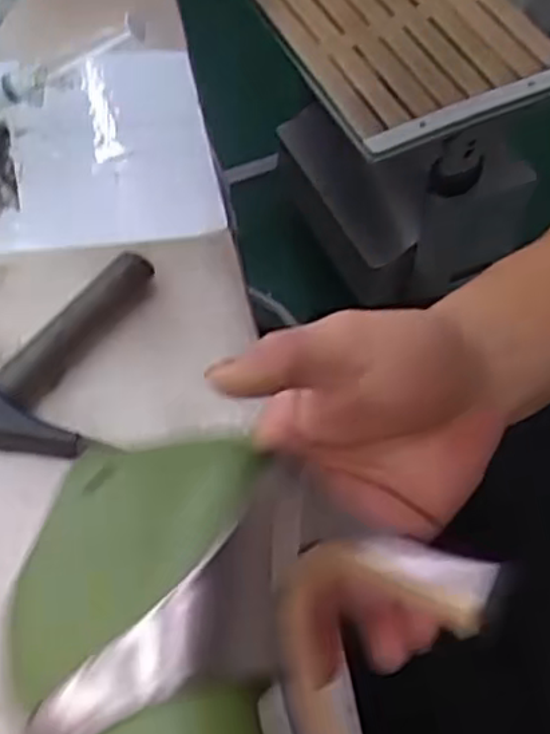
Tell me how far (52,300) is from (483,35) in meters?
0.78

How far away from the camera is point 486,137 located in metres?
0.98

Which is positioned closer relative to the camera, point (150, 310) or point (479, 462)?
point (479, 462)

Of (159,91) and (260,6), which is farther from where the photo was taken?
(260,6)

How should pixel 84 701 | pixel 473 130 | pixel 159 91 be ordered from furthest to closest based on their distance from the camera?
pixel 473 130
pixel 159 91
pixel 84 701

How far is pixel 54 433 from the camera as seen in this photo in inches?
16.09

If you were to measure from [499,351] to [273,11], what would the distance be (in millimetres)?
830

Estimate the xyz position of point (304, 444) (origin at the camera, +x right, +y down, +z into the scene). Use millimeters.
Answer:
(12, 33, 356)

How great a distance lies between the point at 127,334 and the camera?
0.46 meters

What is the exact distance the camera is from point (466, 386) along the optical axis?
1.181 ft

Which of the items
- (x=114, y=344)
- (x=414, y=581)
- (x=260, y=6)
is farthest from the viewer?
(x=260, y=6)

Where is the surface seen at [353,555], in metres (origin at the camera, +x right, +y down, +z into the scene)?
(0.026, 0.062, 0.277)

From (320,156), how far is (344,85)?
0.958 feet

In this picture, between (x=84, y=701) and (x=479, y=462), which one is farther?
(x=479, y=462)

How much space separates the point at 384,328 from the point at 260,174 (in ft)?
3.64

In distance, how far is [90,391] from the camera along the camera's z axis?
0.43 m

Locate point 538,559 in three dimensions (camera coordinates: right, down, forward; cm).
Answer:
(17.1, 12.5, 55.6)

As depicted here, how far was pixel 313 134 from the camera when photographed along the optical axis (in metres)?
1.32

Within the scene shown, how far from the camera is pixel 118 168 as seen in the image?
1.728ft

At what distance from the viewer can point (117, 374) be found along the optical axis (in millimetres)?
443

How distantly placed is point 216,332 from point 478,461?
16.7 cm

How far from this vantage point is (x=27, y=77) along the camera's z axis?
45.1 centimetres

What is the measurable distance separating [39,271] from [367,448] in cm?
23.4
